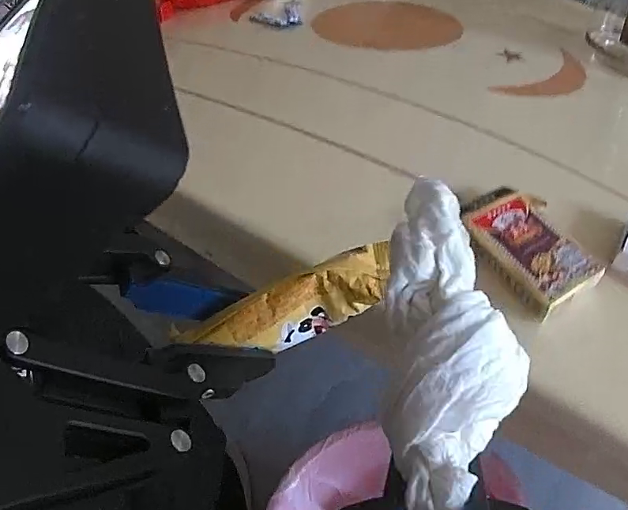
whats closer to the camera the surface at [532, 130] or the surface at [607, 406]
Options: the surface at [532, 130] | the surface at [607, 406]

the surface at [607, 406]

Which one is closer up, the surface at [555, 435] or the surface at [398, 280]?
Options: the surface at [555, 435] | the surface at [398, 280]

the surface at [398, 280]

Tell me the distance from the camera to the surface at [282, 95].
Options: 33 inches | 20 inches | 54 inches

20 inches

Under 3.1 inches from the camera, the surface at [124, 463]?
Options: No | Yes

No

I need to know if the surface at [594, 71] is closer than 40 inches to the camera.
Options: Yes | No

Yes

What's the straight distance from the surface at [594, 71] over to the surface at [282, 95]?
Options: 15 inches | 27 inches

15 inches

